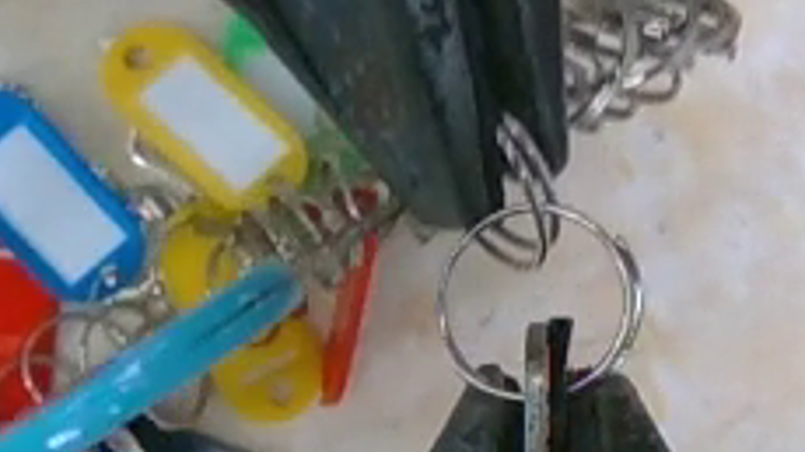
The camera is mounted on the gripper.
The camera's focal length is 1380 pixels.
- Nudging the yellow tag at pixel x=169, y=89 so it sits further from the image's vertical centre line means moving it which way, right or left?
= left
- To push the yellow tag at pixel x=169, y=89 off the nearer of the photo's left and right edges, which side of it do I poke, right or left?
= right
